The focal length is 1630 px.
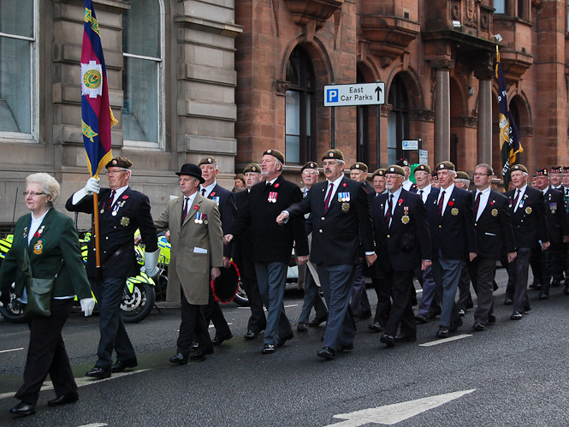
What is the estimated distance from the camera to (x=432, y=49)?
55443 mm

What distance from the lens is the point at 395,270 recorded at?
18.8 meters

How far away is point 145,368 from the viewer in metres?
15.9

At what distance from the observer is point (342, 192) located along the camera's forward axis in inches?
685

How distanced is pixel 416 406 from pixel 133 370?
386 cm

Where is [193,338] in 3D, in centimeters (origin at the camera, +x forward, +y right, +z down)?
(1735, -96, 133)

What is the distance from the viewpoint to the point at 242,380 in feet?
48.4

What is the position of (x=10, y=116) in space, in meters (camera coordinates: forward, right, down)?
(31.93, -5.36, -1.89)

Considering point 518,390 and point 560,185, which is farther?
point 560,185

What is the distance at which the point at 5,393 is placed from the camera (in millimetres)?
13937

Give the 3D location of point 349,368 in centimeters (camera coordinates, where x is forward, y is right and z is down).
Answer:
(1584, 63, 150)

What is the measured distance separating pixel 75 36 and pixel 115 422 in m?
21.4

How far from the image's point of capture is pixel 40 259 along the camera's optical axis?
1275 cm

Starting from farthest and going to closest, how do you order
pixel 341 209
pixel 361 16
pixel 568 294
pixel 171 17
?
pixel 361 16 > pixel 171 17 > pixel 568 294 > pixel 341 209

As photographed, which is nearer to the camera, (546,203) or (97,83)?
(97,83)

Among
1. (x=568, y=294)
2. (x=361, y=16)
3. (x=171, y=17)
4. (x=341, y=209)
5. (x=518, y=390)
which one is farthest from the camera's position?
(x=361, y=16)

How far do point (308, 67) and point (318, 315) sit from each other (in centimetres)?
2548

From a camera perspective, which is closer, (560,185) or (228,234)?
(228,234)

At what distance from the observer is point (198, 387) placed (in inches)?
560

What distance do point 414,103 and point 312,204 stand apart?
38.5 meters

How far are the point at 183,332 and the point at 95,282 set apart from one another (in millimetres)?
1256

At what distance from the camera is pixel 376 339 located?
19.3m

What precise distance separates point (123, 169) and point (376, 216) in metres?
4.77
